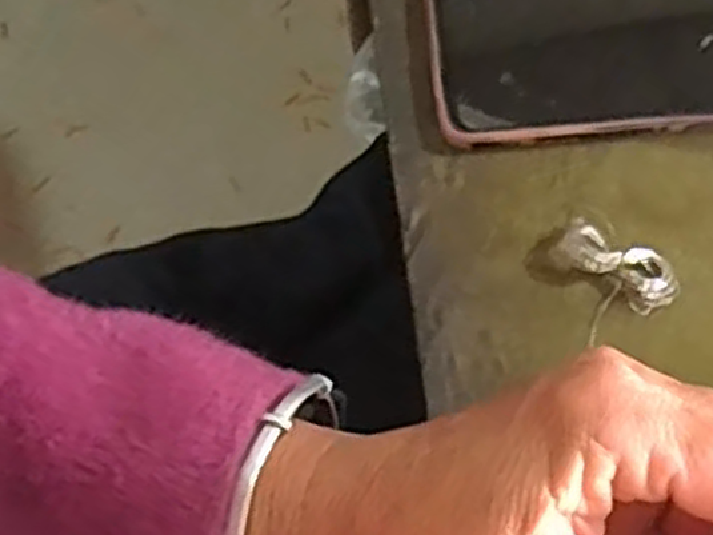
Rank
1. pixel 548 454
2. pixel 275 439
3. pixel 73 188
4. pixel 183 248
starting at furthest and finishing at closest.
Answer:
1. pixel 73 188
2. pixel 183 248
3. pixel 275 439
4. pixel 548 454

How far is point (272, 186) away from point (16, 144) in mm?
270

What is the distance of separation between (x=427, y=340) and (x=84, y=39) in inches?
36.47

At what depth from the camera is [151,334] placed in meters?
0.283

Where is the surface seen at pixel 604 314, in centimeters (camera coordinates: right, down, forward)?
(8.5, 1.6, 33.8)

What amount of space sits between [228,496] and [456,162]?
6.25 inches

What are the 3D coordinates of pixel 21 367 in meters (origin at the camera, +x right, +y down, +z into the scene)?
(-0.080, 0.025, 0.262)

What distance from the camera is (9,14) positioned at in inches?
46.18

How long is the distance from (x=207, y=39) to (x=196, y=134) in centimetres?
11.0

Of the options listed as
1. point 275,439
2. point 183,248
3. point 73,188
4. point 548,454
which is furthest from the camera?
point 73,188

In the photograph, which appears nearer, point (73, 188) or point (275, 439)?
point (275, 439)

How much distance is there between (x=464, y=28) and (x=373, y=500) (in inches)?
7.51

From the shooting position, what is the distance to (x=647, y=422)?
0.215 metres

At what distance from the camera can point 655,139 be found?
13.84 inches

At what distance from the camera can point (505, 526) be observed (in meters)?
0.212

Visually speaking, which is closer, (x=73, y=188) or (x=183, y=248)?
(x=183, y=248)

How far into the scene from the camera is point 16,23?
1173mm

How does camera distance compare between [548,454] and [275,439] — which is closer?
[548,454]

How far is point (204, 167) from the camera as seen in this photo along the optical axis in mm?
1130

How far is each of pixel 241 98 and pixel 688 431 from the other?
3.211 ft

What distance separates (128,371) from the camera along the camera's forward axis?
0.875 feet

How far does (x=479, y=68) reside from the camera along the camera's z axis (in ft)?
1.165

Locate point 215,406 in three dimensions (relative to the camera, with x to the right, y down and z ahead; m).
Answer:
(-0.034, 0.034, 0.256)
